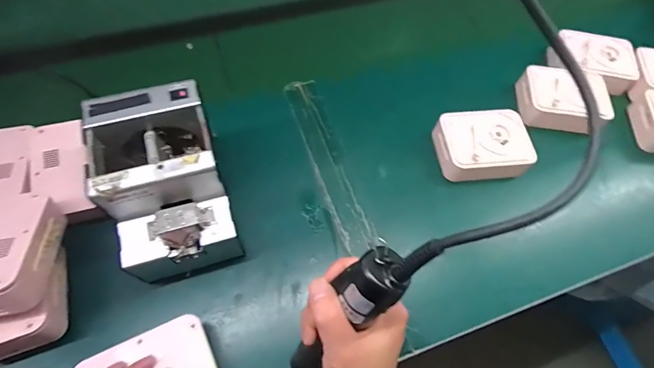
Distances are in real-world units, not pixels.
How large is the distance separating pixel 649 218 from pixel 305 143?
2.108ft

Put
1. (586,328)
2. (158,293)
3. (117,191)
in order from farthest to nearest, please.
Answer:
(586,328) > (158,293) > (117,191)

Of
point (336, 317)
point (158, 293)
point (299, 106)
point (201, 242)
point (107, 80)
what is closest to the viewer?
point (336, 317)

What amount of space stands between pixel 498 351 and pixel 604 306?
35.4 cm

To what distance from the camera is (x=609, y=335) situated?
1077 millimetres

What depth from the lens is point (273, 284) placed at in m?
0.487

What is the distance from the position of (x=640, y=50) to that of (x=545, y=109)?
242 millimetres

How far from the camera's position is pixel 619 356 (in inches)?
40.89

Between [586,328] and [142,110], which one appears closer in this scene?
[142,110]

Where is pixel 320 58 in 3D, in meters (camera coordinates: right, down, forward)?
(-0.012, -0.232, 0.697)

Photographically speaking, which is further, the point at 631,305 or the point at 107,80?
the point at 631,305

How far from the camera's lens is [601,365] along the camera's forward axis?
105.8cm

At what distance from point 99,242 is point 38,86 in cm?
38.0

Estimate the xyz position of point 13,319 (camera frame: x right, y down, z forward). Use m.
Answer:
(-0.316, 0.137, 0.379)

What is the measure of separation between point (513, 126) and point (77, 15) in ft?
2.791

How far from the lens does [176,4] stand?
0.868m

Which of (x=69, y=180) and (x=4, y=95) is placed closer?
(x=69, y=180)

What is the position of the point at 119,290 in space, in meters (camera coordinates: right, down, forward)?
(-0.251, 0.128, 0.455)

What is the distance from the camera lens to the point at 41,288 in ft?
1.240

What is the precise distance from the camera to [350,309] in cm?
27.1

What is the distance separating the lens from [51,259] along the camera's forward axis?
408mm

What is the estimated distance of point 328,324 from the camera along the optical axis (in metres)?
0.269

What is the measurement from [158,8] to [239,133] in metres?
0.514
